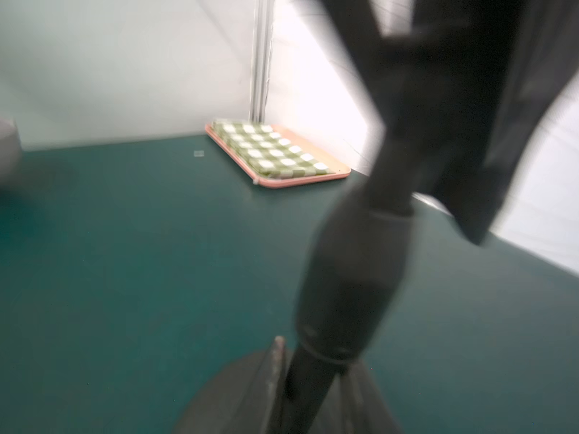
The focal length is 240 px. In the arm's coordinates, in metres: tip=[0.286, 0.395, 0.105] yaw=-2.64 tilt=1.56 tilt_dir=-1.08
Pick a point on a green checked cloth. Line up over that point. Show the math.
Green checked cloth: pixel (275, 157)
Going straight down, the gripper lands: below the image
Offset right in the image ≈ -0.052 m
Offset up in the image ≈ 0.435 m
Image right, in the arm's axes = (cos(yaw), sin(yaw)) = (cos(-2.64), sin(-2.64)) = (-0.877, -0.481)
Image up, in the arm's axes = (-sin(yaw), cos(yaw)) = (0.481, -0.877)
Move = offset right * image right + offset up * image up = -0.052 * (-0.877, -0.481) + 0.435 * (0.481, -0.877) = (0.255, -0.356) m
Target = tip + move = (0.286, 0.395) + (0.255, -0.356) = (0.541, 0.039) m
Distance to move = sqrt(0.255^2 + (-0.356)^2) = 0.438 m
Lined up before moving (within 0.02 m)? 0.438 >= 0.02, so no
